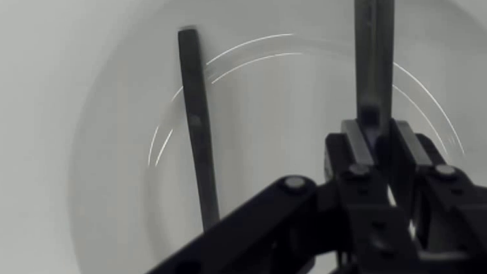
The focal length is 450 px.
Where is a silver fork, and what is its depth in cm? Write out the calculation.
Pixel: (375, 6)
Edges: (354, 15), (394, 15)
Size in the image = 394 - 354 = 40 px
Real size: about 1.5 cm
Distance = focal length * real size / size in the image = 450 * 1.5 / 40 = 16.9 cm
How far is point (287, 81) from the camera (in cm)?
24.2
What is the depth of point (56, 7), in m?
0.277
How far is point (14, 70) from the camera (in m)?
0.284
